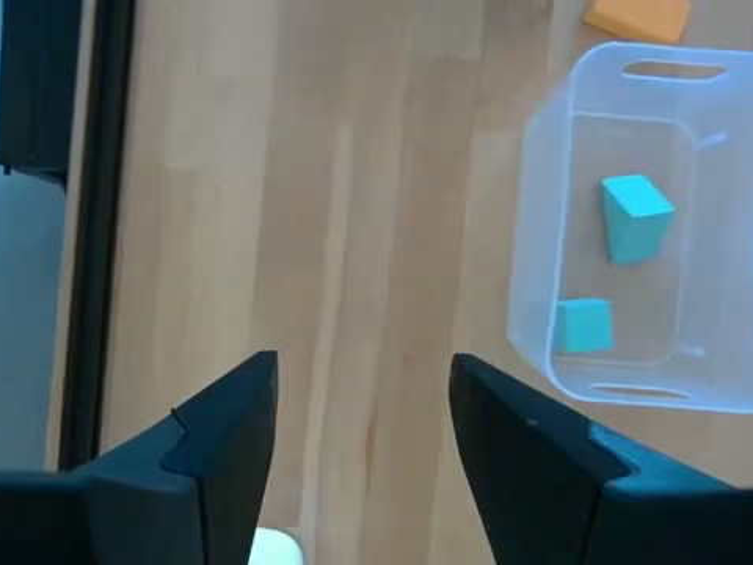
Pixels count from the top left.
Laterally, the teal block near x=637, y=209 lies away from the gripper tips by one hundred ninety-five millimetres right.
Projected onto the approach axis, the distance from the fingertips to the teal block near x=637, y=209 comes to two hundred twenty-nine millimetres.
